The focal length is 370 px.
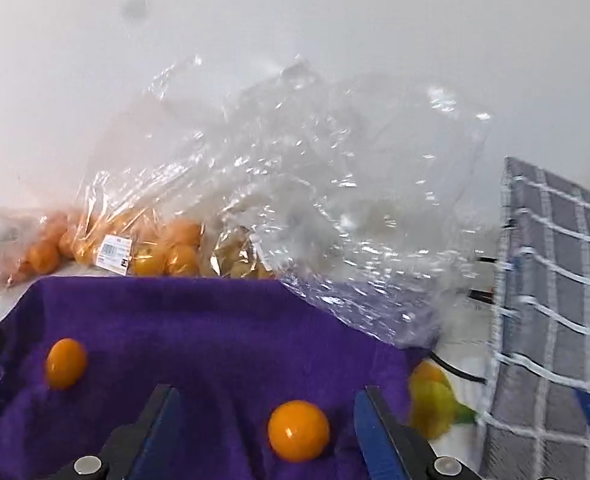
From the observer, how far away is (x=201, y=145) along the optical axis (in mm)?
368

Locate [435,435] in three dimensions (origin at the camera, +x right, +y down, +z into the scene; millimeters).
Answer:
(90, 117, 197)

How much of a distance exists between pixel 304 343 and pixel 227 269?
10.2cm

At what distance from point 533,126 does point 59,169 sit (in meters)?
0.613

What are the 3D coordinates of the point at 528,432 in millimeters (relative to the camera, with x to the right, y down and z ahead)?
(141, 105, 167)

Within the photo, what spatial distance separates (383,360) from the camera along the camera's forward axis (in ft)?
0.695

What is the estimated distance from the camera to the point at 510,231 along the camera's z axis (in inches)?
10.83

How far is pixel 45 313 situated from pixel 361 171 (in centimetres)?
31.1

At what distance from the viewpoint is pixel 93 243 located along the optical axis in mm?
383

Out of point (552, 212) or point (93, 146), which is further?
point (93, 146)

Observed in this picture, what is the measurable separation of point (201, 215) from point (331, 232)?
0.151 meters

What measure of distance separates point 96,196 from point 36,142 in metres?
0.165

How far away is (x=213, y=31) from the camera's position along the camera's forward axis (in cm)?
35.5

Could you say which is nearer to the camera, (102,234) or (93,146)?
(102,234)

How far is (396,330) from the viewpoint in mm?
223

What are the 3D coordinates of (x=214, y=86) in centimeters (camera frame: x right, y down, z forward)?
(-8.4, -17.2, 38.2)

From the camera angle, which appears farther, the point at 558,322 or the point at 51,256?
the point at 51,256

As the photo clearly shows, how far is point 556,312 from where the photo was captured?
21.2 cm

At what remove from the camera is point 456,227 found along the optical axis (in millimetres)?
242

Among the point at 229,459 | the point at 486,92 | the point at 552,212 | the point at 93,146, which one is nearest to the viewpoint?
the point at 229,459

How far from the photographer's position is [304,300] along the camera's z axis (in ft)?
0.854

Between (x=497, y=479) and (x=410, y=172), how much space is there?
195mm

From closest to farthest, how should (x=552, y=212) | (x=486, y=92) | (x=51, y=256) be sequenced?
(x=552, y=212), (x=486, y=92), (x=51, y=256)
